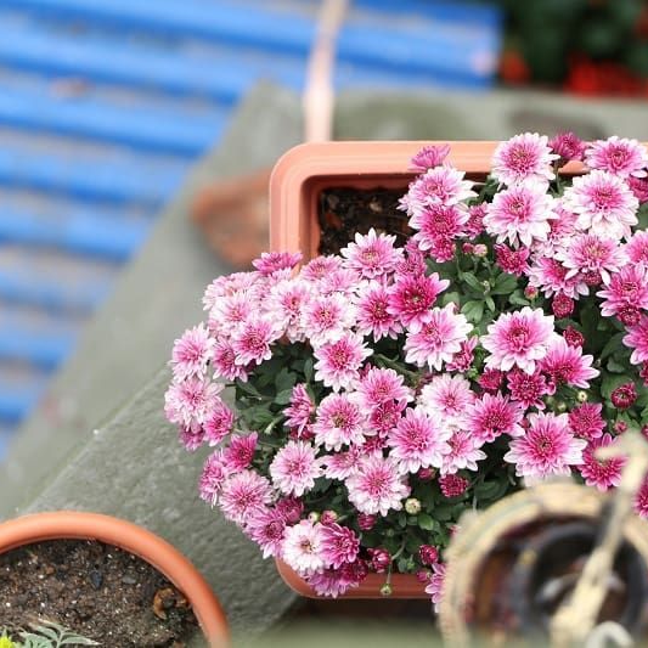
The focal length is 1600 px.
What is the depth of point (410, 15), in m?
1.635
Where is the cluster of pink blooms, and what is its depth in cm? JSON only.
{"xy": [456, 353], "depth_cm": 93.3}
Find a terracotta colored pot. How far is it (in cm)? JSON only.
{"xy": [477, 161], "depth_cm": 102.0}
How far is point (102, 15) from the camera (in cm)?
157.9
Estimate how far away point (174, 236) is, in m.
1.505
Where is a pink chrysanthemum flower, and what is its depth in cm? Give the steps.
Position in the image: (545, 448)
Edge pixels: (510, 462), (582, 439)
Apparent span = √((582 - 510)² + (462 - 439)²) = 76 px
Real span ≈ 4.4 cm
Distance = focal length · real span / apparent span = 1600 · 4.4 / 76 = 92.6 cm
